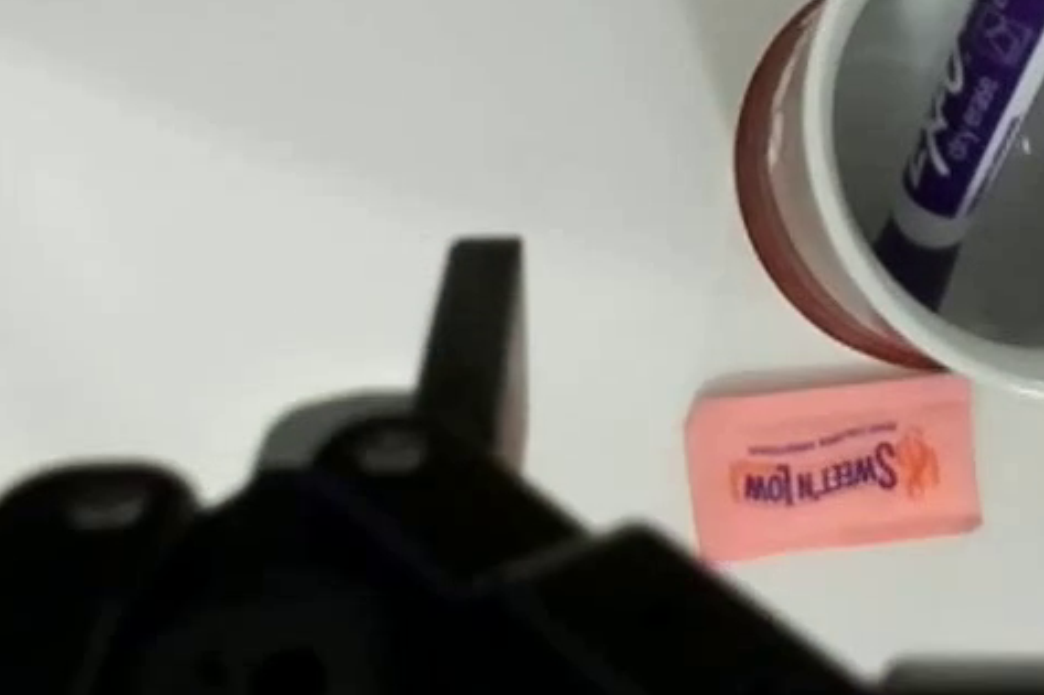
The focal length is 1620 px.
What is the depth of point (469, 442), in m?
0.120
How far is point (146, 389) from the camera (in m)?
0.342
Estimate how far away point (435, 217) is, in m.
0.353
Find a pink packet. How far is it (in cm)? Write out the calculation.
Position in the image: (835, 468)
Edge pixels: (691, 481), (972, 455)
Size in the image = √((972 - 691)² + (481 - 455)²) = 282 px
True size ≈ 6.2 cm
Depth = focal length × true size / size in the image = 1620 × 6.2 / 282 = 35.6 cm
